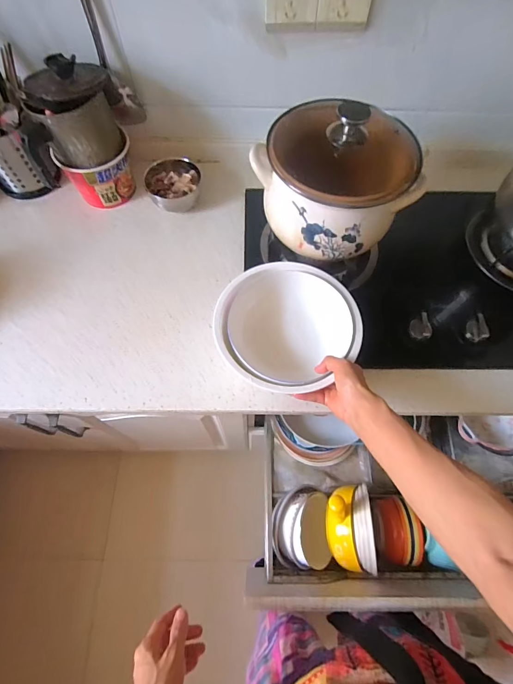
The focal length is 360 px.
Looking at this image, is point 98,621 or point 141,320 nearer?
point 141,320

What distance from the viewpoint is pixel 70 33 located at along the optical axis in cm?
63.6

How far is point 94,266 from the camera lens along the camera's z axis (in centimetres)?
71.9

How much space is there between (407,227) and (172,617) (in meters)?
0.96

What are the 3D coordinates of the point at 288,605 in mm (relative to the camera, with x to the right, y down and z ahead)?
(48, 396, 544)

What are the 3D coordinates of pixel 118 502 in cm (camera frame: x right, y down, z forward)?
(-48.8, 56.8, 127.7)

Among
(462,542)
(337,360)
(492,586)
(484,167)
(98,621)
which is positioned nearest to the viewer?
(492,586)

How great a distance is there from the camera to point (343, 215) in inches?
21.14

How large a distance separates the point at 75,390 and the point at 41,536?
954 millimetres

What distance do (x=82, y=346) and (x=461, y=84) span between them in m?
0.89

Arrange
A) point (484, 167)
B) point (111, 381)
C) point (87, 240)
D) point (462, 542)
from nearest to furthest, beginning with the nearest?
point (462, 542), point (111, 381), point (87, 240), point (484, 167)

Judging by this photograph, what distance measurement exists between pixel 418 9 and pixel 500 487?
39.07 inches

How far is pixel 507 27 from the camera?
0.63 meters

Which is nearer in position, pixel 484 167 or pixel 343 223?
pixel 343 223

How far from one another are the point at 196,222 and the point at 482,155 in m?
0.67

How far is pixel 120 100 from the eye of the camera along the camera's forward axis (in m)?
0.72

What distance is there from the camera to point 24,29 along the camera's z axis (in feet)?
2.04

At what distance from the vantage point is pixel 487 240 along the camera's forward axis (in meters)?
0.76

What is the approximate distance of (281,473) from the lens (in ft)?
2.80

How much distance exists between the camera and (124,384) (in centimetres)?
61.8

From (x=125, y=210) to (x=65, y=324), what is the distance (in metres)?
0.29

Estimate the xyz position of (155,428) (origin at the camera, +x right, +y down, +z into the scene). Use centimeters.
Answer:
(-37.3, 32.0, 133.6)

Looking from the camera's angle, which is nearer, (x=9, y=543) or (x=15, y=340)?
(x=15, y=340)
